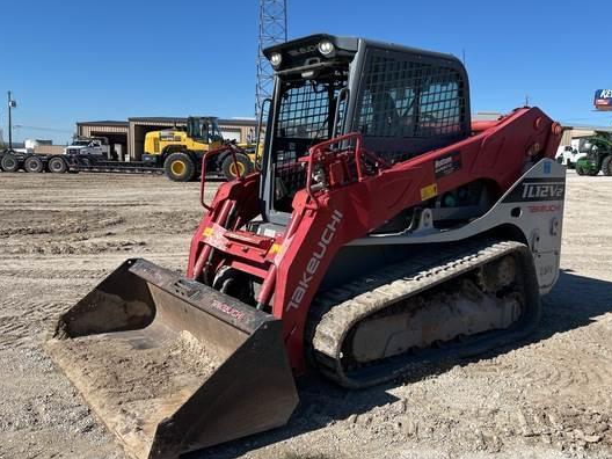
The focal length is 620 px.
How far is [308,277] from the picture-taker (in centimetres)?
400

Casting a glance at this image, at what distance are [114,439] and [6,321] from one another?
2.66 metres

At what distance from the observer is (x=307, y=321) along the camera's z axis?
4.04 meters

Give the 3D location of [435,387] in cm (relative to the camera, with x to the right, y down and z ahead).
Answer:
(88, 108, 422)

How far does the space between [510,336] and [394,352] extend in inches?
49.2

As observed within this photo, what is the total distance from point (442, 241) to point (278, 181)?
55.7 inches

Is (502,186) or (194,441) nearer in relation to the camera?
(194,441)

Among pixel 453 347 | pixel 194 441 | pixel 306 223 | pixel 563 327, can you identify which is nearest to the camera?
pixel 194 441

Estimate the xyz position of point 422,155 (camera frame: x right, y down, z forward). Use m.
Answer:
(0.89, -0.56, 4.76)

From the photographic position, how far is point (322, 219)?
13.2ft

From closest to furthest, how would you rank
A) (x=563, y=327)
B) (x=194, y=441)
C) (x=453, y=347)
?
(x=194, y=441)
(x=453, y=347)
(x=563, y=327)

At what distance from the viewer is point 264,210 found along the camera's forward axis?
5185 mm

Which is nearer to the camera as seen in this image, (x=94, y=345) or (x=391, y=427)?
(x=391, y=427)

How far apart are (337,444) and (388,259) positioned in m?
1.71

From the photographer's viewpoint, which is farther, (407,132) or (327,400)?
(407,132)

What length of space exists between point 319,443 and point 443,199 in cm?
243

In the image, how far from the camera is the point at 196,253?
5.10 metres

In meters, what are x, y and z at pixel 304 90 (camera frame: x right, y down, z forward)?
(-0.01, -1.16, 5.25)

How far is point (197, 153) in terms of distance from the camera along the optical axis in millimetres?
25843

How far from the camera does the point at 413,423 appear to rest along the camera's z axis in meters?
3.73

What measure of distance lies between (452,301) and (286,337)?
1.52 metres

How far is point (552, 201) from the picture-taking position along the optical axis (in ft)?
18.3

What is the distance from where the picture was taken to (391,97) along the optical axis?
475 cm
